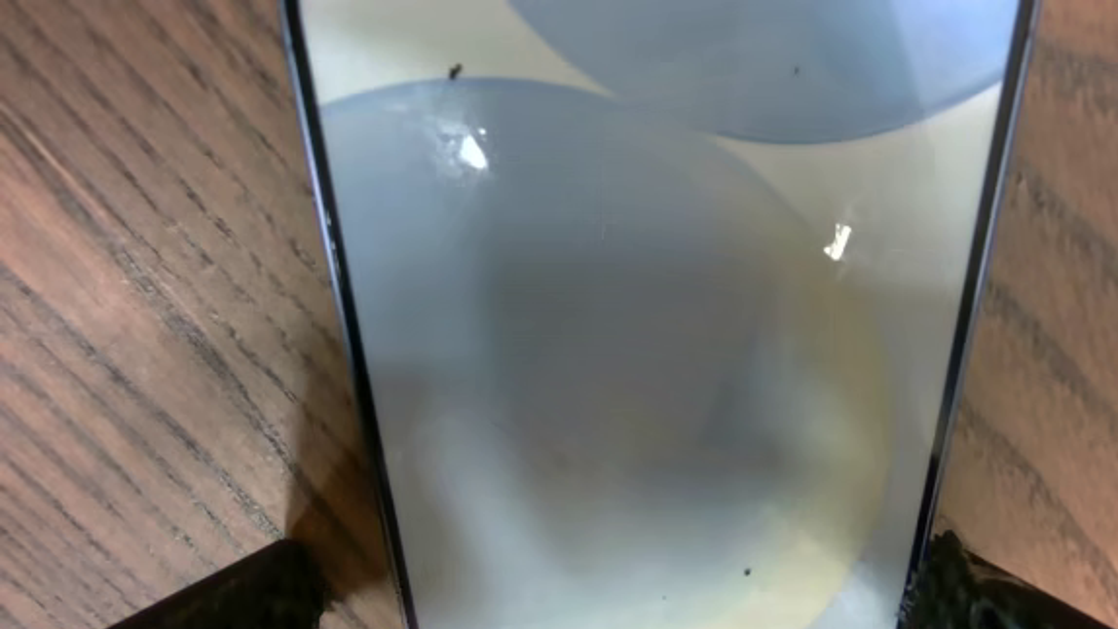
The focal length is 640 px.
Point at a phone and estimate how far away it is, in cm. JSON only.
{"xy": [659, 191], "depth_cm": 7.7}
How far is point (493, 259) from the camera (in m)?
0.08
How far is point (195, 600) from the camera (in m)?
0.07
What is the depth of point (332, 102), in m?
0.07
